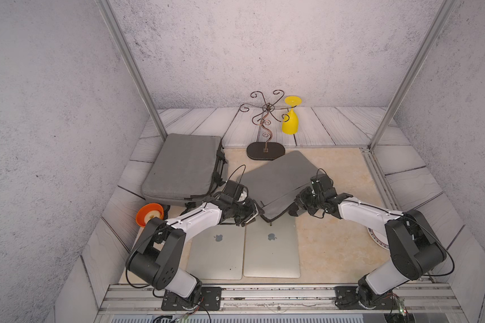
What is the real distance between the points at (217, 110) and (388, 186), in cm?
97.4
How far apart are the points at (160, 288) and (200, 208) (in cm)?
21.2
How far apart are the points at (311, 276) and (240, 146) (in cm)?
77.2
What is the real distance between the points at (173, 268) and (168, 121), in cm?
86.4
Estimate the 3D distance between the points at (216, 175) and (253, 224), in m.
0.30
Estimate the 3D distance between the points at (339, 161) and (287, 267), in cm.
63.9
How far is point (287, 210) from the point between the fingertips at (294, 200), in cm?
5.4
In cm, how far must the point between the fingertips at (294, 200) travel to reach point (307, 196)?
10.5
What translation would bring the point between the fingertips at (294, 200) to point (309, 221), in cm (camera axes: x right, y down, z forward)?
7.0, 9.2, 1.1
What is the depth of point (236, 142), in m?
1.25
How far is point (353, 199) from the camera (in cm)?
64.3
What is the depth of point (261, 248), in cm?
86.3
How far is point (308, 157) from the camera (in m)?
1.18
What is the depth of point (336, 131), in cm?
119.7
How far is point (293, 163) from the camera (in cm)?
115.6
